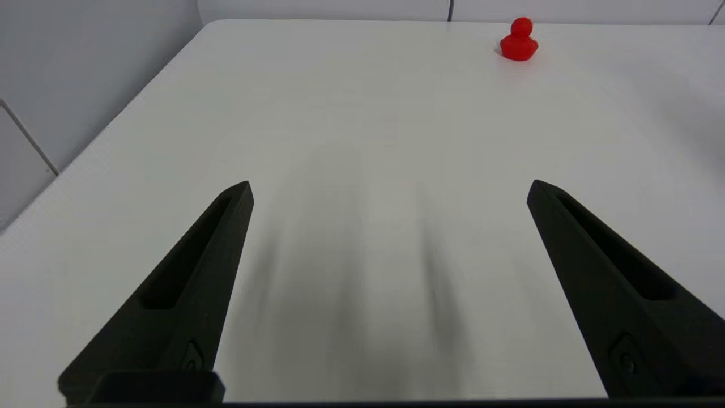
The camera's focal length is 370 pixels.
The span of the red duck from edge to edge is 3.9 centimetres.
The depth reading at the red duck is 45.4 centimetres.
